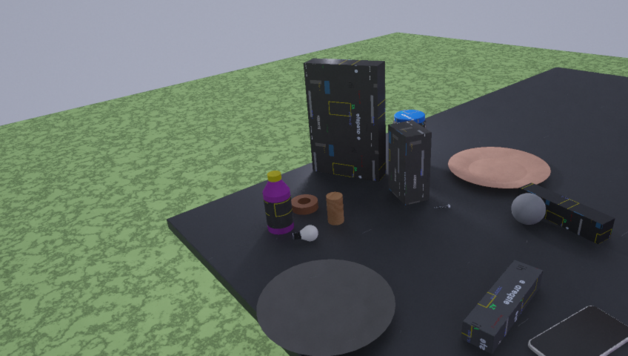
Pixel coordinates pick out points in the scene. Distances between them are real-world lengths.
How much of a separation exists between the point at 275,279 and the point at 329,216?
0.782ft

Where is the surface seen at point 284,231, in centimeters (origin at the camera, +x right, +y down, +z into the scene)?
(-6.5, 11.8, 102.7)

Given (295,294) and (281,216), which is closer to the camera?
(295,294)

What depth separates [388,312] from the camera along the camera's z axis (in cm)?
76.0

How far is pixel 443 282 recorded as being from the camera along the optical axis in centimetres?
84.5

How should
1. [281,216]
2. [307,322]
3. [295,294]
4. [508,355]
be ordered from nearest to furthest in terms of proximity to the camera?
[508,355], [307,322], [295,294], [281,216]

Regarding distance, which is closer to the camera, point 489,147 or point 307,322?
point 307,322

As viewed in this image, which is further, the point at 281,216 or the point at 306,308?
the point at 281,216

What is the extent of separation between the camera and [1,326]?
182.5 cm

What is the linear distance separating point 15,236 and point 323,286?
88.95 inches

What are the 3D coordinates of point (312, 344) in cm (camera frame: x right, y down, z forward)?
(-0.2, 26.1, 72.4)

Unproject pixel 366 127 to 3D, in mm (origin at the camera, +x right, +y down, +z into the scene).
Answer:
(132, -128, 1165)

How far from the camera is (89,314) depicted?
185.0cm

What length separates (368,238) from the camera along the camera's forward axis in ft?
3.243

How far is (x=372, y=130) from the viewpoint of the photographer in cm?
116.0

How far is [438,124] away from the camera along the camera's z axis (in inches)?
61.22

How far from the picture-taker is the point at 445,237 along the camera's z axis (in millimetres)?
969

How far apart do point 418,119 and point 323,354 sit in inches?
27.16

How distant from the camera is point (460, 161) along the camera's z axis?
4.143 ft

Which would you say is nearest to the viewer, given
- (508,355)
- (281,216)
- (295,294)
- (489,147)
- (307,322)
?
(508,355)

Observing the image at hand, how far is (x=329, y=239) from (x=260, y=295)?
23.1 cm

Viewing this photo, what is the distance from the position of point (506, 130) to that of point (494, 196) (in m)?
0.445

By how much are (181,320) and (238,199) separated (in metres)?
0.828
